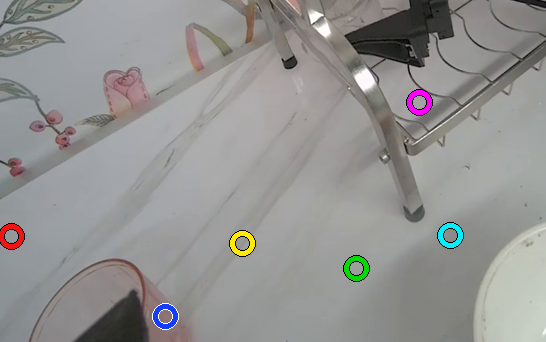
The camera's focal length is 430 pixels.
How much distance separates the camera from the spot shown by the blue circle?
About 33.3 cm.

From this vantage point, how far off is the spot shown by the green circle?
Somewhere near 34.1 cm.

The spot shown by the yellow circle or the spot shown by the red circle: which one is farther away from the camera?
The spot shown by the red circle sits farther back.

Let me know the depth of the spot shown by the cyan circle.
The camera is 32.1 cm from the spot shown by the cyan circle.

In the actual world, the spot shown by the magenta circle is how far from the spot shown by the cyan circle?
I get 12.8 cm.

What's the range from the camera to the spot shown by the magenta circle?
Estimated at 39.3 cm.

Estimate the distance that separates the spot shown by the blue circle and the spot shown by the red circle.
Approximately 24.5 cm.

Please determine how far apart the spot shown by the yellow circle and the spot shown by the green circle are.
It's about 10.1 cm.

